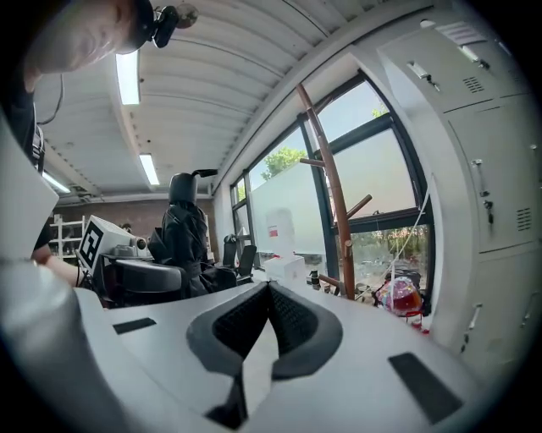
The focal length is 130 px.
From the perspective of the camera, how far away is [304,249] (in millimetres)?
1601

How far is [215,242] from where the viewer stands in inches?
144.89

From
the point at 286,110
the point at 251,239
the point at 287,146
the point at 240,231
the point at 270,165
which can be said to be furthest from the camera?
the point at 240,231

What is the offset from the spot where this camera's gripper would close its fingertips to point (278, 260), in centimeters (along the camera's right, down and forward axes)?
(7.5, 33.1, 103.0)

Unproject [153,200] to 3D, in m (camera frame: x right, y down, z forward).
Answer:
(-3.299, -0.491, 2.855)

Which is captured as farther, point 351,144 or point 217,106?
point 217,106

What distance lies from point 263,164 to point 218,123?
3.389ft

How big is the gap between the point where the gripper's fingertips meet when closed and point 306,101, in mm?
597

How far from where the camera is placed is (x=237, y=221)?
3.262 metres

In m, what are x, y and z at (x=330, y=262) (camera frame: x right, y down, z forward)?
(0.614, 0.456, 1.203)

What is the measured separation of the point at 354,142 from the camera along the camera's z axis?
3.312 ft

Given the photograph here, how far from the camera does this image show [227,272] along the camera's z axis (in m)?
0.190

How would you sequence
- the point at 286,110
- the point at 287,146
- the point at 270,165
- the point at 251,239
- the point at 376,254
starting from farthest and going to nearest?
the point at 251,239
the point at 270,165
the point at 287,146
the point at 286,110
the point at 376,254

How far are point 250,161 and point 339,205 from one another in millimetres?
2440

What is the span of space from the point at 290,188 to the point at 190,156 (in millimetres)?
2167

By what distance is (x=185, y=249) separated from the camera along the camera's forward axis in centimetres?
13.6

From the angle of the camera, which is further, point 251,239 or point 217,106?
point 251,239

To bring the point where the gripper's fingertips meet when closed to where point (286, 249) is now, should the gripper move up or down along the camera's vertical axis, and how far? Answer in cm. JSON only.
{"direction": "down", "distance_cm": 22.5}

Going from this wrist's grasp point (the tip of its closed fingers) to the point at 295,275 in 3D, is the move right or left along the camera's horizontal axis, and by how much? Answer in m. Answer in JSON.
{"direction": "right", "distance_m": 0.222}

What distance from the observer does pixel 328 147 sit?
1.183 feet

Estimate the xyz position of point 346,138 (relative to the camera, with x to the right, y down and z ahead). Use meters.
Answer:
(0.736, -0.776, 1.014)

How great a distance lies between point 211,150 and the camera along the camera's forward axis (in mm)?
2239

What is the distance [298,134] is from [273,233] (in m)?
1.416

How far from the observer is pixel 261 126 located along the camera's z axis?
165.0 centimetres

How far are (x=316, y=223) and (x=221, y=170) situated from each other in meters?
2.595

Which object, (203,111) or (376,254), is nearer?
(376,254)

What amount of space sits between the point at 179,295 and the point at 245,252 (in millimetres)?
1718
